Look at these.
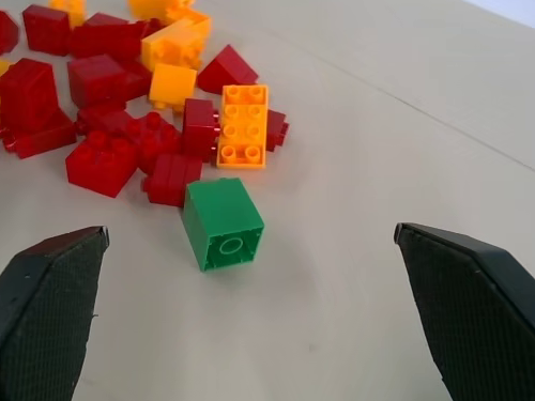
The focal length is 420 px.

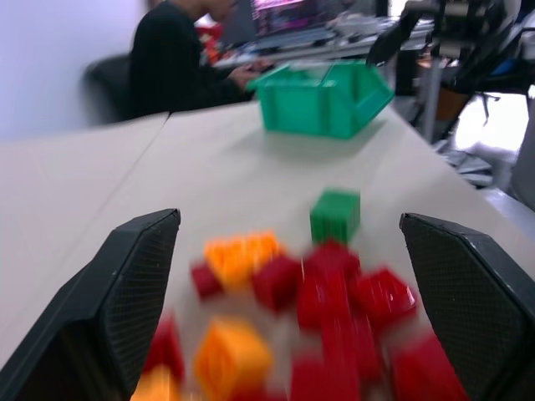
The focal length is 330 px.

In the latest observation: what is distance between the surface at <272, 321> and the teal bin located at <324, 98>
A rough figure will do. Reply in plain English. About 304 mm apart.
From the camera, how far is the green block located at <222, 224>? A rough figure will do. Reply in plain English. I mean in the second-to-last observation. I'd estimate 220 mm.
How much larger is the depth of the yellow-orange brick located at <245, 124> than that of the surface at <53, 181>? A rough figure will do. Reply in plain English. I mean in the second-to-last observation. My estimate is 40 mm.
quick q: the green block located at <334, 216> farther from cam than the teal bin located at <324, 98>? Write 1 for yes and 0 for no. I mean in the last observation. 0
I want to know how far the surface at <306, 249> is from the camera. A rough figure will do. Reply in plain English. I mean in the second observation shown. The camera is 266 mm from the surface at <306, 249>.
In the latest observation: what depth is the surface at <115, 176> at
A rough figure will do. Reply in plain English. Looks like 464 mm.
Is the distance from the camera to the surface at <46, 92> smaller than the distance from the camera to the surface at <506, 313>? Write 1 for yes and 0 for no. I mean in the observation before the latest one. 0
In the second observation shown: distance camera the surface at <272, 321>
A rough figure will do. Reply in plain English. 210 mm or so.
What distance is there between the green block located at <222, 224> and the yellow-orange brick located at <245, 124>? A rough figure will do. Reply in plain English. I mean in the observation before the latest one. Looks like 95 mm.
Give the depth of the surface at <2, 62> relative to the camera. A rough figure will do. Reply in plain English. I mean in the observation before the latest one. Its depth is about 268 mm.
